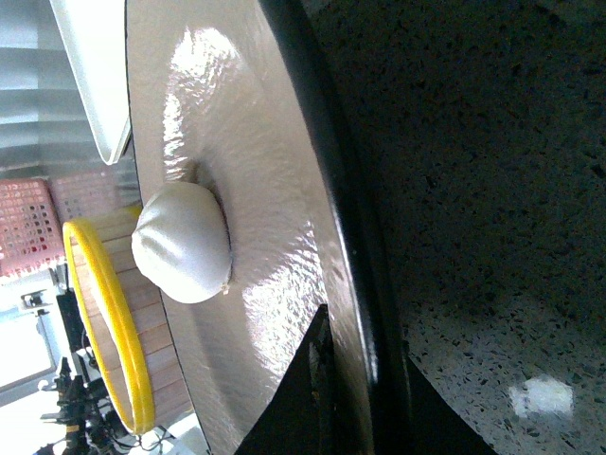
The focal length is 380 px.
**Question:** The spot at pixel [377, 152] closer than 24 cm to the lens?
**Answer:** Yes

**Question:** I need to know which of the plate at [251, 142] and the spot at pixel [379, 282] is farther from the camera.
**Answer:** The plate at [251, 142]

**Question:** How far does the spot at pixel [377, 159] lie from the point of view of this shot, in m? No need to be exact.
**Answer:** About 0.12 m

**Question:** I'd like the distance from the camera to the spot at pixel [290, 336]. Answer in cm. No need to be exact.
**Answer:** About 13 cm

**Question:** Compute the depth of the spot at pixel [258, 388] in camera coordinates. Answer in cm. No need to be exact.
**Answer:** About 16 cm

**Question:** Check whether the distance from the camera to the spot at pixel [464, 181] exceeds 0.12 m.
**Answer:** No

